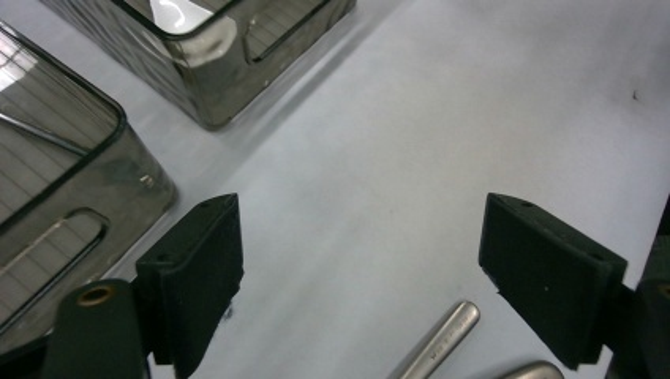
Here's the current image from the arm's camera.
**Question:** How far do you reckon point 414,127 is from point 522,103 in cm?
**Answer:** 8

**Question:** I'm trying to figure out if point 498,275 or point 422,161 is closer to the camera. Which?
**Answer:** point 498,275

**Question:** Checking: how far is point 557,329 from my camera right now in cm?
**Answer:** 7

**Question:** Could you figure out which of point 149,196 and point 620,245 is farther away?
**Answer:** point 620,245

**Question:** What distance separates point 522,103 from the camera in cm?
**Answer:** 24

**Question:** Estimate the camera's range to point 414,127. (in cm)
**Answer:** 22

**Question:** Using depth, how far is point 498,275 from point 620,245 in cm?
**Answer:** 18

